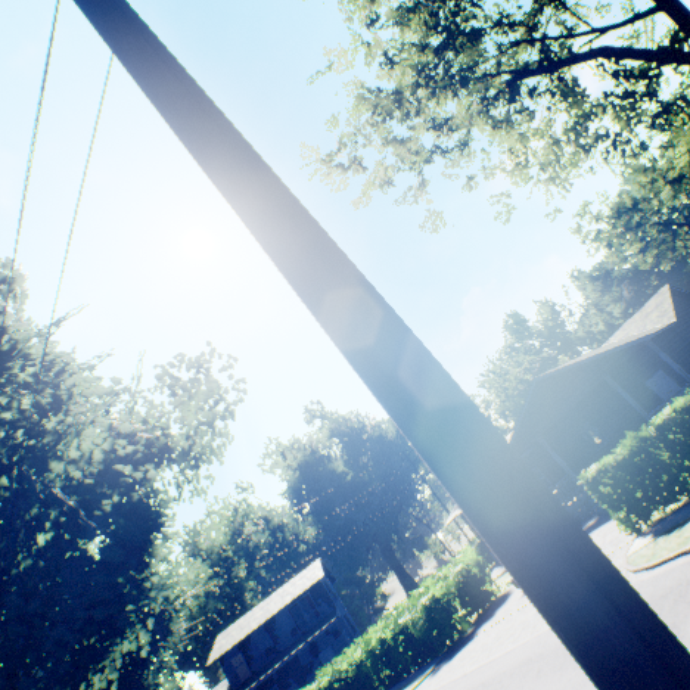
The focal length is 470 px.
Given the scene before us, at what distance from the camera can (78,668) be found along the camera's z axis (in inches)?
645

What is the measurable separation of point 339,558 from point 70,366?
75.3 meters

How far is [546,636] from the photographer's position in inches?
457

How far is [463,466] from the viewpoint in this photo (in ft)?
3.85

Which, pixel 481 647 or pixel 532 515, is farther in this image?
pixel 481 647

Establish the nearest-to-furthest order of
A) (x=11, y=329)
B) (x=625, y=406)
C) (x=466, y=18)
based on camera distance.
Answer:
(x=11, y=329) < (x=466, y=18) < (x=625, y=406)

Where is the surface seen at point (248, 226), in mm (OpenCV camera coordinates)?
(-329, -418, 1695)

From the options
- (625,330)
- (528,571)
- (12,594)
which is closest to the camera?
(528,571)

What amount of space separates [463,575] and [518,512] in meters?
24.1

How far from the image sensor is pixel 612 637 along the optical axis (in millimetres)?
966

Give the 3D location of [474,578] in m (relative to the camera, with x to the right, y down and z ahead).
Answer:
(6.37, 11.35, 22.57)

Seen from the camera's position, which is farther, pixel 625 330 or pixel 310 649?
pixel 310 649

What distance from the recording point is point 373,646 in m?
22.6

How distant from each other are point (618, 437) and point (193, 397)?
22.9 m

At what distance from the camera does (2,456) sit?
43.2 feet

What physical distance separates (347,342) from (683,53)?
18021mm

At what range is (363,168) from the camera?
19.4 meters

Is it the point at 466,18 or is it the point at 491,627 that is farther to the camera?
the point at 491,627

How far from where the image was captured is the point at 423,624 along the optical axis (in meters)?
20.2

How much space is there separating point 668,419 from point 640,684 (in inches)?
556

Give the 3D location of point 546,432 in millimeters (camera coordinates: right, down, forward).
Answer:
(11592, 5004, 26002)

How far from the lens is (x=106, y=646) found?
1791 centimetres

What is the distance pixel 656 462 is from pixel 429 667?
509 inches
